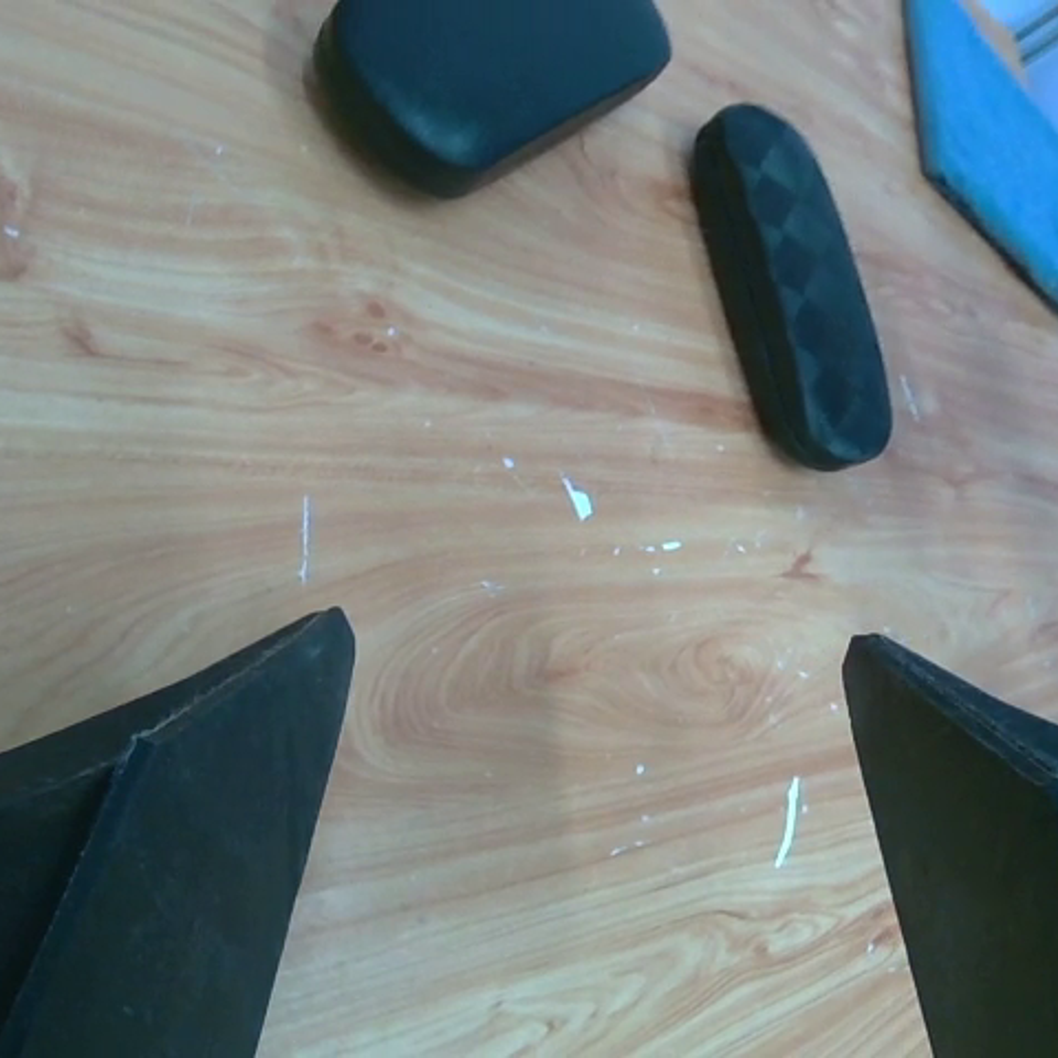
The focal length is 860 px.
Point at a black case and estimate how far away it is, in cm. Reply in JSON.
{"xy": [776, 243], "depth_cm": 34.1}
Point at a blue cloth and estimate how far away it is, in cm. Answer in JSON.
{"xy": [997, 159], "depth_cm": 60.0}
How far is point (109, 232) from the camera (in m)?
0.202
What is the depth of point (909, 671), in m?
0.120
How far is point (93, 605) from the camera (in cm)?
18.0
